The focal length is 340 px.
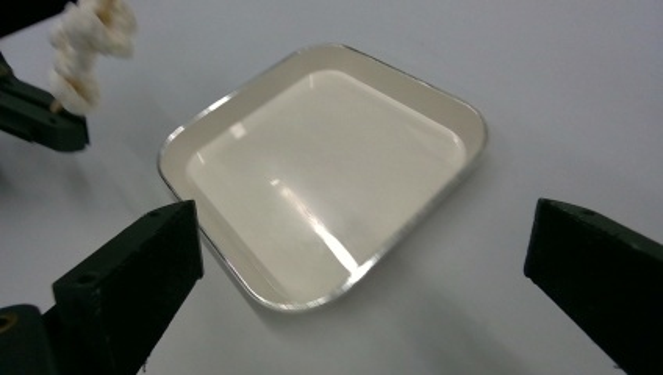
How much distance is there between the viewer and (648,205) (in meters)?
0.158

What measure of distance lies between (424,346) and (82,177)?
241 mm

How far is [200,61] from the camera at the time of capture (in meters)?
0.294

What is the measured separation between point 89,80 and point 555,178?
232 millimetres

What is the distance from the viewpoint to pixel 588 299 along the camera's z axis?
2.88 inches

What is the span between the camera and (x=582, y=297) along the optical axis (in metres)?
0.075

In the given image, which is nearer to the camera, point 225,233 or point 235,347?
point 235,347

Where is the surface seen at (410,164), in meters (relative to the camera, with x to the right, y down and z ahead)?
(0.044, -0.012, 0.190)

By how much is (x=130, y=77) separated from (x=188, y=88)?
0.070 metres

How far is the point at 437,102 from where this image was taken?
19.9 cm

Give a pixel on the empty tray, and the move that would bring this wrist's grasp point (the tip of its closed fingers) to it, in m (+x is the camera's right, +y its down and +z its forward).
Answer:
(471, 117), offset (0.068, -0.044, 0.072)

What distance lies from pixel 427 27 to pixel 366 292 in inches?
8.57

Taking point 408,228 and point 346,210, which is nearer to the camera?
point 408,228

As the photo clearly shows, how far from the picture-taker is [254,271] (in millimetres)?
168

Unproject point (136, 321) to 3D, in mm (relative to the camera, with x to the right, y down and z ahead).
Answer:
(-37, 26, 65)

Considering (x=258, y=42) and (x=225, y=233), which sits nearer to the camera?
(x=225, y=233)

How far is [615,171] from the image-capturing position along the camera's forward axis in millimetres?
170

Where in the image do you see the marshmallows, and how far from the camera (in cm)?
(83, 47), 14.3 cm

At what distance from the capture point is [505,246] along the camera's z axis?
157 mm
